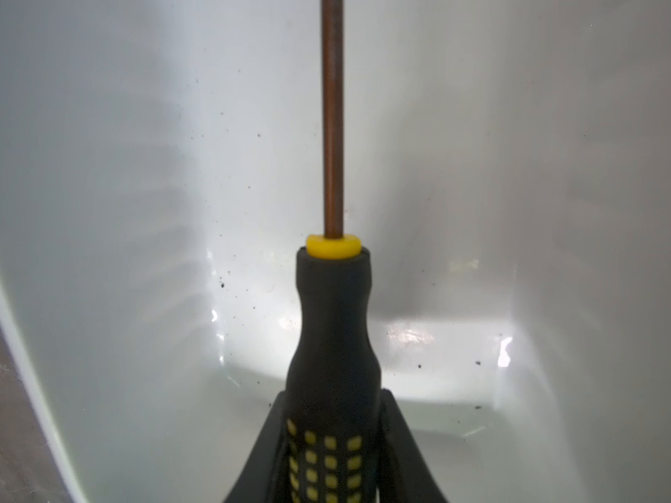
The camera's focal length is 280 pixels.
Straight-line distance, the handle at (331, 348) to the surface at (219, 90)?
4.0 inches.
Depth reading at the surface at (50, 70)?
3.2 inches.
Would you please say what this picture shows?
A screwdriver-like tool is held by a gripper above a container with small dark specks in it.
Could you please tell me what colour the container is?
White
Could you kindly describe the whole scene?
Seen from above, a tool with a dark, yellow-dotted handle and a thin brownish metal shaft is held between dark gripper fingers at the bottom of the view. Behind it is a plain, shiny container with sloping sides, empty apart from small dark specks. A bit of a brownish surface shows at the lower left.
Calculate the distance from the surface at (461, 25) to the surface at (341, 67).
2.0 inches.
